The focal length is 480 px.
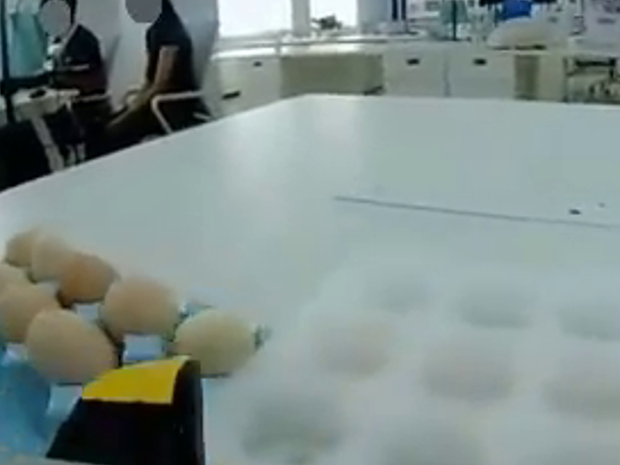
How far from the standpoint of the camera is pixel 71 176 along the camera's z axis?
663 millimetres

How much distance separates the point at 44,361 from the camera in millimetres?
193

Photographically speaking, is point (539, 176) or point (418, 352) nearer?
point (418, 352)

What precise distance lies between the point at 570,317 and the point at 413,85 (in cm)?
271.0

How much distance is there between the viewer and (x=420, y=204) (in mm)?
459

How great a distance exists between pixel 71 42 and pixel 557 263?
2857mm

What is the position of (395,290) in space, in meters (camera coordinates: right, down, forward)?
(0.045, 0.032, 0.259)

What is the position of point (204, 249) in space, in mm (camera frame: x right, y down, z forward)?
(-93, 17, 415)

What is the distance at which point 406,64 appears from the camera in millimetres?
2706

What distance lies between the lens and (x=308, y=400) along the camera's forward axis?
189 millimetres

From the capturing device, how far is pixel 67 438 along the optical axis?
0.285 feet

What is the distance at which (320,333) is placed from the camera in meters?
0.23

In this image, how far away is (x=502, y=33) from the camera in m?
2.53

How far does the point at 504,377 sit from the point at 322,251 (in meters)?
0.22

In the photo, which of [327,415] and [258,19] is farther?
[258,19]

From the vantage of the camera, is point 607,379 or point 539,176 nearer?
point 607,379

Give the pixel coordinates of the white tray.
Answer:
(570, 365)

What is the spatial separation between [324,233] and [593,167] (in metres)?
0.33
